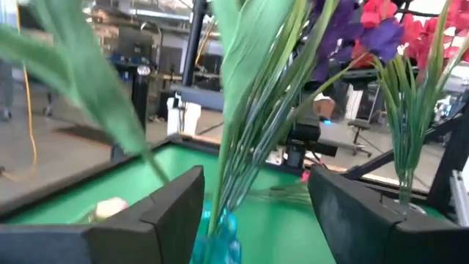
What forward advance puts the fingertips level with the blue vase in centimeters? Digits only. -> 3.4
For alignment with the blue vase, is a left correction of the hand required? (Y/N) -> Y
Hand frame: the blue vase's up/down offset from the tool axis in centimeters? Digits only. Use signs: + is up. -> -7.5
